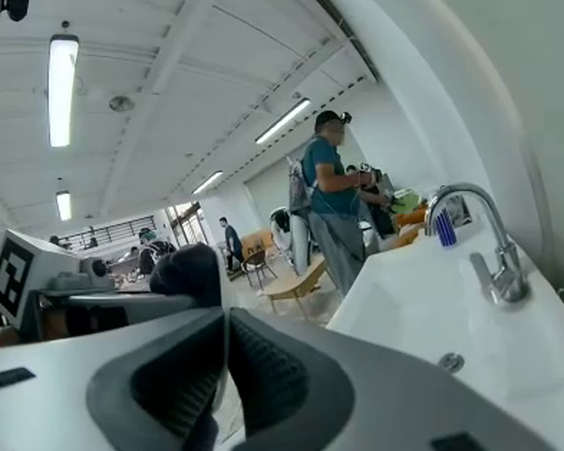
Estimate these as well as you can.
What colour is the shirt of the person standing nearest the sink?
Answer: Teal blue
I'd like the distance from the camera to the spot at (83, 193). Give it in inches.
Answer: 117.0 inches
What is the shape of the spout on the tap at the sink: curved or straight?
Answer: Curved
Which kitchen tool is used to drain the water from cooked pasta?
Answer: A colander
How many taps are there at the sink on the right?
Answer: One tap
